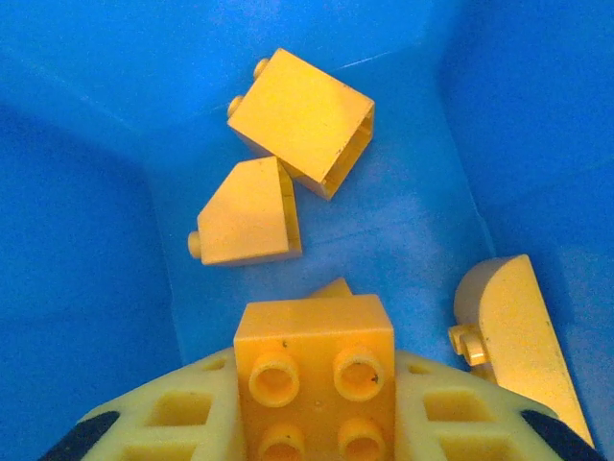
If you stretched a string from point (264, 36) straight to the yellow brick near (315, 375), how long would it be?
1) 2.2 inches
2) 15.9 inches
3) 8.2 inches
4) 4.3 inches
Answer: 4) 4.3 inches
how far away is point (84, 332) from point (189, 84)
1) 12.4 inches
2) 3.6 inches
3) 5.4 inches
4) 8.2 inches
Answer: 2) 3.6 inches
Tell me whether the yellow brick near (315, 375) is closer to the camera than point (505, 368).
1) No
2) Yes
Answer: 2) Yes
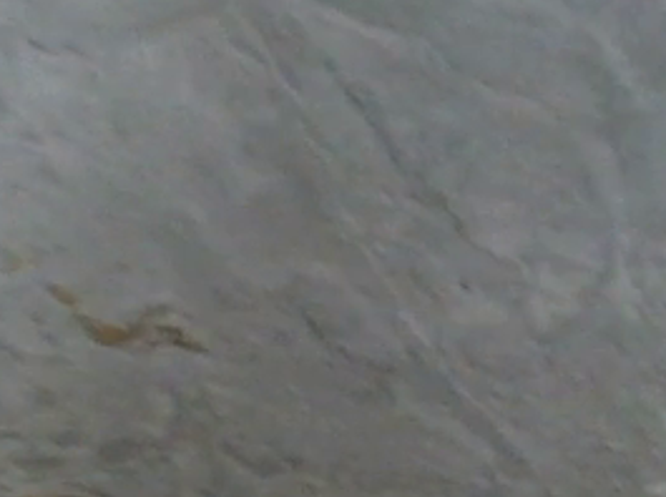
If you stretched a string from point (441, 325) straight to the marbled grey tabletop near (285, 199), how long would it be? Measure in inches.
Answer: 0.8 inches
how far away is point (405, 365) from point (8, 350)
1) 5.9 inches
2) 1.6 inches
3) 11.3 inches
4) 3.1 inches
Answer: 2) 1.6 inches
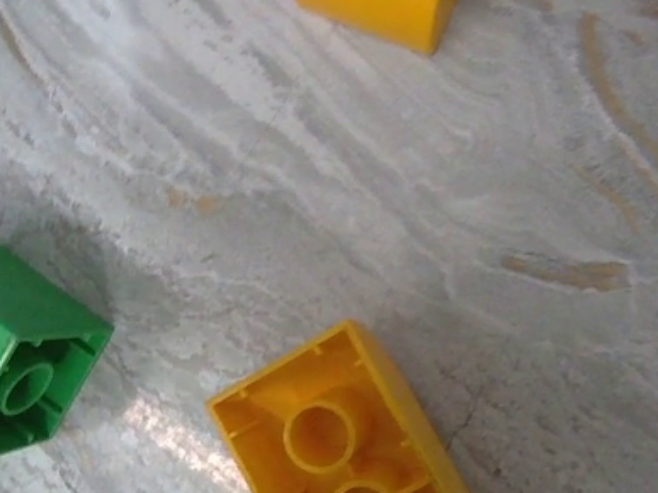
If you stretched a string from point (51, 481) straight to point (340, 308), how long would it be?
1) 1.2 inches
2) 1.9 inches
3) 0.7 inches
4) 3.2 inches
Answer: 4) 3.2 inches
how far away is point (427, 378) from point (650, 153)
1) 2.4 inches
2) 7.8 inches
3) 4.3 inches
4) 13.9 inches
Answer: 1) 2.4 inches
